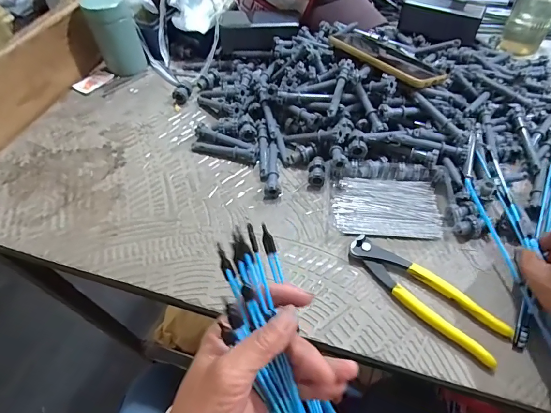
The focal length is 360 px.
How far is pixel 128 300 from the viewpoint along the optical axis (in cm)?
117.8

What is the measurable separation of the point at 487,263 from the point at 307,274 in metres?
0.194

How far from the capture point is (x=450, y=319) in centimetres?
34.0

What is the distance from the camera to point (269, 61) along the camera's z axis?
59.7 cm

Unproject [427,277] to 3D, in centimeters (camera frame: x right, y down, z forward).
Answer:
(15.6, 7.3, 35.8)

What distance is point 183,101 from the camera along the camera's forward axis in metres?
0.556

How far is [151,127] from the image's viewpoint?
0.534m

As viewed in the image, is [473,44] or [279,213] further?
[473,44]

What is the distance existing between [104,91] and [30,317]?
956 mm

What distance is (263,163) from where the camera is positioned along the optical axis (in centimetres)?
46.7

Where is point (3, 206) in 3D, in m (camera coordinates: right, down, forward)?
(-0.330, 0.000, 0.453)

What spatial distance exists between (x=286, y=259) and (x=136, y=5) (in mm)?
492

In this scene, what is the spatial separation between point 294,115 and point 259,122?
0.167 ft

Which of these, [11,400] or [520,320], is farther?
[11,400]

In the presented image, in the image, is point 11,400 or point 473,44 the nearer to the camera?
point 473,44

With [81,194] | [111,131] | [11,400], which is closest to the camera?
[81,194]

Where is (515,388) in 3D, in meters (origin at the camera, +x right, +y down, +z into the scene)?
(0.210, 0.158, 0.302)

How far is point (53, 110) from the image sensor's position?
0.564m

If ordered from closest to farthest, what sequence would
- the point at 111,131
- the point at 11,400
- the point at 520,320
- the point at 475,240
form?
the point at 520,320 < the point at 475,240 < the point at 111,131 < the point at 11,400

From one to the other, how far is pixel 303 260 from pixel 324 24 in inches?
16.20

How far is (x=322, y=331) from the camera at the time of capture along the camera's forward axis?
0.343 m

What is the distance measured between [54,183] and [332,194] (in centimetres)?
35.5

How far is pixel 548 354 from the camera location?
311 mm
